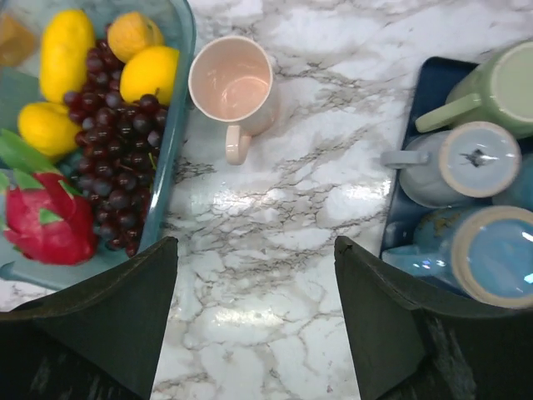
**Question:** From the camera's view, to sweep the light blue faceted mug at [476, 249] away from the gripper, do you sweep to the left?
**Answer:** No.

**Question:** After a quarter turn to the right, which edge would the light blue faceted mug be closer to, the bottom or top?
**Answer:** Bottom.

